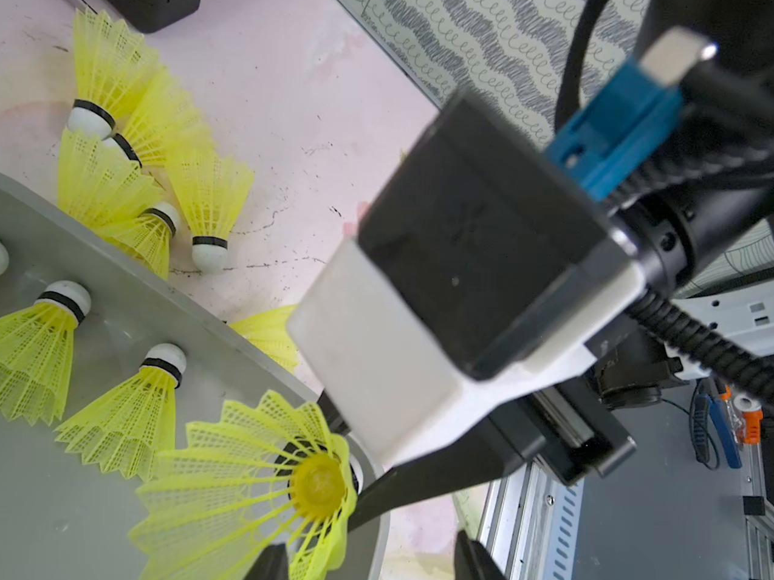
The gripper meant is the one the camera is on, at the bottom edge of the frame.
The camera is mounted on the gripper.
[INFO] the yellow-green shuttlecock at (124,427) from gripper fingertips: 7.3 in
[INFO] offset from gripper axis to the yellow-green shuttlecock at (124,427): 5.3 in to the left and 2.1 in down
